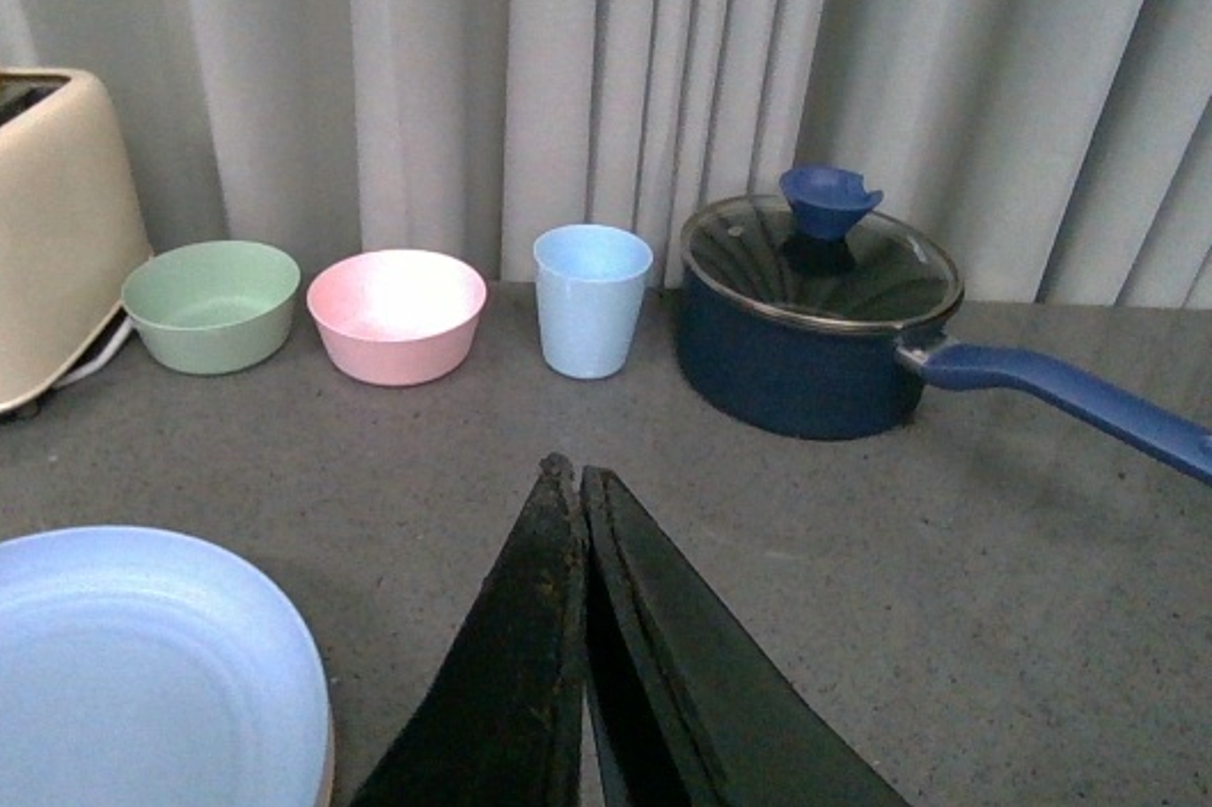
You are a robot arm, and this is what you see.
Query: In a right-to-left scan of the image, is the light blue plate near 108,679 met before or after the midpoint?
Result: after
Query: If one sentence says the saucepan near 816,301 is not left of centre and another says the saucepan is not right of centre, which sentence is correct, the second or the first?
Result: the first
Query: Which side should I shove the saucepan from, left or right, so it slides out of the frame across the more distant side edge?
Result: right
